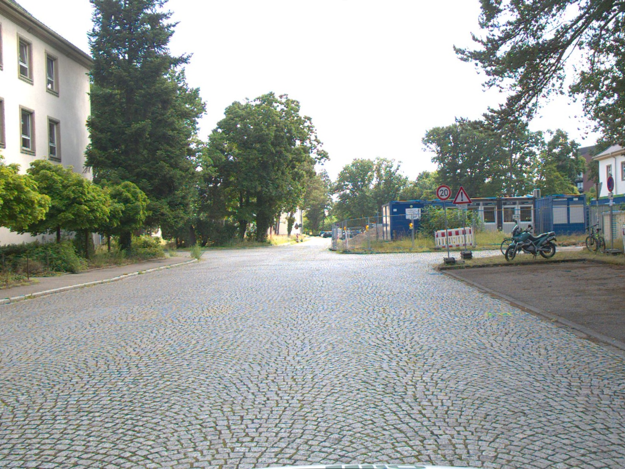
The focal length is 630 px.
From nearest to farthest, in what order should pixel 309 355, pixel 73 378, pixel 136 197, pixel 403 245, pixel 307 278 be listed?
pixel 73 378
pixel 309 355
pixel 307 278
pixel 136 197
pixel 403 245

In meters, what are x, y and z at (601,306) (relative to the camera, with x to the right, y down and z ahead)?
(5.34, 1.27, 11.43)

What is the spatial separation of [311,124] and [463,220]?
123ft

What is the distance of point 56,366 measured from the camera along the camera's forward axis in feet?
23.8

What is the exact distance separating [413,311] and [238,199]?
226 feet

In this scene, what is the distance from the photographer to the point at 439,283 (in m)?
18.1

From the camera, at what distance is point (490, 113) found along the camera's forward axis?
27.3 m

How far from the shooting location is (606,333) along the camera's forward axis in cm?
901

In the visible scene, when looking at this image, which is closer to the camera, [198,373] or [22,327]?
[198,373]

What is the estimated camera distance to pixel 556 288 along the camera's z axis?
14825 mm

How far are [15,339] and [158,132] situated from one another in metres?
28.5

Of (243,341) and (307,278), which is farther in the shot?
(307,278)

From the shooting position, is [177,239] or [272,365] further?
[177,239]

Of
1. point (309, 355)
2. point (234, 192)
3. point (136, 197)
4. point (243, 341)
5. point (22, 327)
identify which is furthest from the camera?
point (234, 192)

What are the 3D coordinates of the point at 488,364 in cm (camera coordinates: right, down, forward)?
(200, 141, 709)

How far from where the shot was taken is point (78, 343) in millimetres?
8871

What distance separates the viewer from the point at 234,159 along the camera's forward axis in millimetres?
78639

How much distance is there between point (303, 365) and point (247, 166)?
65719 millimetres

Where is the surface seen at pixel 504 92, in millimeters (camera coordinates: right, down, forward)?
(8183, -5768, 26574)

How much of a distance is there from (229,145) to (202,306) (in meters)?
59.4

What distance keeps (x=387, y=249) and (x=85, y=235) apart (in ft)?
55.2

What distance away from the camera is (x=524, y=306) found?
491 inches

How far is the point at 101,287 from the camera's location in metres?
20.9
